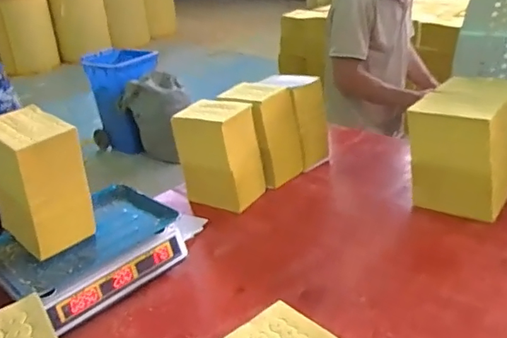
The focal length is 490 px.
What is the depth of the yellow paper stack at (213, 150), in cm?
119.3
